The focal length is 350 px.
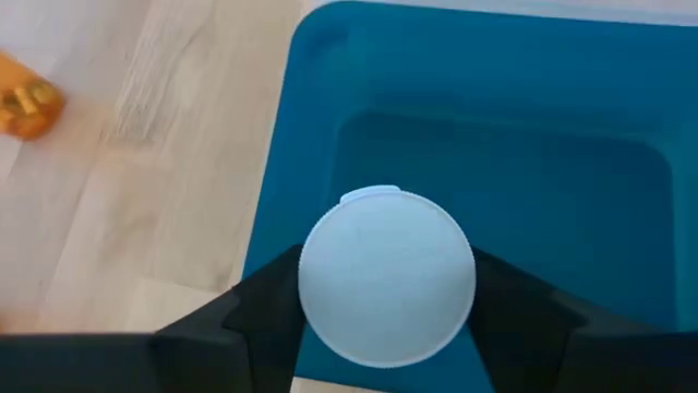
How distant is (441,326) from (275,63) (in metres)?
0.169

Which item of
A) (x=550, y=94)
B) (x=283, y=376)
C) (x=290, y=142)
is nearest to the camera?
(x=283, y=376)

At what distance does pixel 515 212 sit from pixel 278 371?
0.138m

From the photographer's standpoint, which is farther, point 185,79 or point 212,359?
point 185,79

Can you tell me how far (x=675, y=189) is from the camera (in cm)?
16.6

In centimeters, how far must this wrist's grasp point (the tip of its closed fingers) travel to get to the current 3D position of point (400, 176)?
7.8

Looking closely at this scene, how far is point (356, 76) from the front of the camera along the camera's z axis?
0.164 metres

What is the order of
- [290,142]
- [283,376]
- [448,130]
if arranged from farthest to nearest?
[448,130]
[290,142]
[283,376]

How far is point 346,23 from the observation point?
5.20 inches

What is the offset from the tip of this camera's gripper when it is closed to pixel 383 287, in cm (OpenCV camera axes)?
(-0.2, 0.3, -2.1)

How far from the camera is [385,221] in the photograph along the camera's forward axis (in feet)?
0.295

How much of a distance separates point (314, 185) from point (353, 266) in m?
0.080

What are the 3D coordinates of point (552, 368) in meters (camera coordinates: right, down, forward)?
(0.036, 0.030, 0.063)

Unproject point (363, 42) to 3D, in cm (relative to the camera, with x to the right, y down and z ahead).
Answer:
(0.5, -6.4, 14.2)

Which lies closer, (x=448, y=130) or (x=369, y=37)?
(x=369, y=37)

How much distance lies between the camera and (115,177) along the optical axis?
19.1cm

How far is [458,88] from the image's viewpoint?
16.4 centimetres

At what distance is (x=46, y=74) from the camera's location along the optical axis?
209 mm

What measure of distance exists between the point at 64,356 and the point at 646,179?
219mm

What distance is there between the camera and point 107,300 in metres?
0.177

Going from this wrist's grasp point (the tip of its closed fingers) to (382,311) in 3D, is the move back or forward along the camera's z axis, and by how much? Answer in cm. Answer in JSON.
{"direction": "back", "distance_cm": 2.1}

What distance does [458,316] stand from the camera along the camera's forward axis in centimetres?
8.8

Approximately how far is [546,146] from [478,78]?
0.181 feet

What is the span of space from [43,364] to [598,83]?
0.184 metres

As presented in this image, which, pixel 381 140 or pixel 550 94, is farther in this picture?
pixel 381 140

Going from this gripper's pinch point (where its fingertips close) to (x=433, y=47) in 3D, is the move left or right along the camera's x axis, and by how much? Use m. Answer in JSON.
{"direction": "right", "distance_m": 0.023}

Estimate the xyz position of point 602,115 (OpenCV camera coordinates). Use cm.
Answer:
(11.8, -4.0, 16.4)
